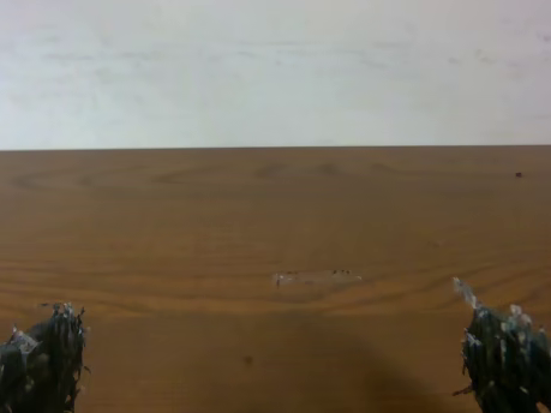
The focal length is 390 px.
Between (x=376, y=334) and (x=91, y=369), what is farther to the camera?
(x=376, y=334)

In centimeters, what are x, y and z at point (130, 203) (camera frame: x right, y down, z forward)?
(-17.8, -0.4, 47.1)

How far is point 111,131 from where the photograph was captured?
0.599 metres

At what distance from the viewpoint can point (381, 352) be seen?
0.969 ft

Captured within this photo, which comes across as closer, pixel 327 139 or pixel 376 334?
pixel 376 334

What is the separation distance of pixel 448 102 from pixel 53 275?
1.887 feet

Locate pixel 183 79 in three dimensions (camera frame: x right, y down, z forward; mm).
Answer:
(-135, -185, 564)

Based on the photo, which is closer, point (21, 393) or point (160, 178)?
point (21, 393)

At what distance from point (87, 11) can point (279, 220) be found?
1.266 feet

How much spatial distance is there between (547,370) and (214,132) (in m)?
0.575

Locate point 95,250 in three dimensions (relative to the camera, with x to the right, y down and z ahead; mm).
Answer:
(-184, 45, 392)

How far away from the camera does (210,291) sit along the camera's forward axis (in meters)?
0.346

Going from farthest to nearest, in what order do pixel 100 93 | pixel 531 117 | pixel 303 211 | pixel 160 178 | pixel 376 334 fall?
pixel 531 117, pixel 100 93, pixel 160 178, pixel 303 211, pixel 376 334

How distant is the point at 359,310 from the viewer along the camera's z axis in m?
0.330

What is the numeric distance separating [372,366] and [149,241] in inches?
9.81

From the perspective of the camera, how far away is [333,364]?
0.285 meters

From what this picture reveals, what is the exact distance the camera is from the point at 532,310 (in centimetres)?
33.3

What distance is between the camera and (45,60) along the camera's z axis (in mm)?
541

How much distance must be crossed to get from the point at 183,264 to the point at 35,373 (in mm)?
300

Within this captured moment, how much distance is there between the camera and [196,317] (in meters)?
0.320

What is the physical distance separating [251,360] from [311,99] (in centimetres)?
41.4

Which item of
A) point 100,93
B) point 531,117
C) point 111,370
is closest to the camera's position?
point 111,370

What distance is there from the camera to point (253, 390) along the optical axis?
26.6cm
